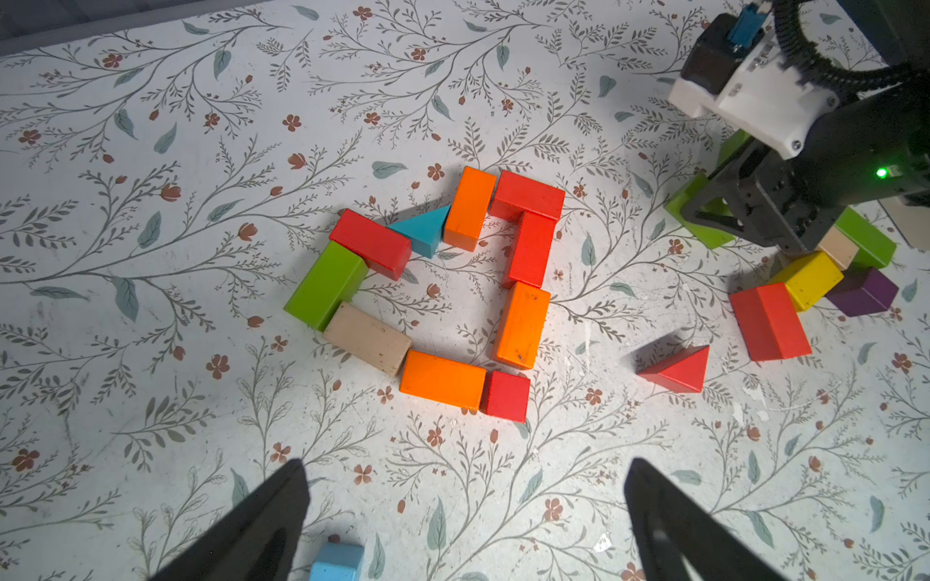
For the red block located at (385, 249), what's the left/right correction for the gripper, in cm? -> Left 6.2 cm.
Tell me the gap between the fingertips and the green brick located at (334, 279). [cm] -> 18.8 cm.
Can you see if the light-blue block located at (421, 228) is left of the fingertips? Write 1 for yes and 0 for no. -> 1
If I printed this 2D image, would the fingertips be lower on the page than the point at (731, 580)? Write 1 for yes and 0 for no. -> 0.
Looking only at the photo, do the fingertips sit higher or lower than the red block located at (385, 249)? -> Lower.
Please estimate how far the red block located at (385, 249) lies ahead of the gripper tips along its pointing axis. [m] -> 0.181 m.
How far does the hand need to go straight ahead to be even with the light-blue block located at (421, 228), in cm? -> 19.5 cm.
